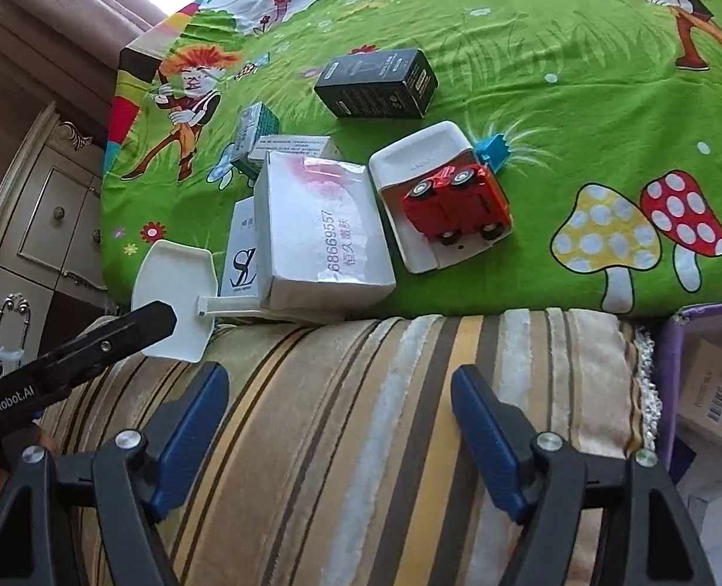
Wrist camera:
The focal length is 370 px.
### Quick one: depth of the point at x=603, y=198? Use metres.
0.17 metres

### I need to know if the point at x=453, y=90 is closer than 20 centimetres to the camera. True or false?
false

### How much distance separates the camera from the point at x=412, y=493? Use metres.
0.11 metres

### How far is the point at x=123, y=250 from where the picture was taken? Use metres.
0.34 metres

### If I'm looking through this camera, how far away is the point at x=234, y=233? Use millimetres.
240 millimetres

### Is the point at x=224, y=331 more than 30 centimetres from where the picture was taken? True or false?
false

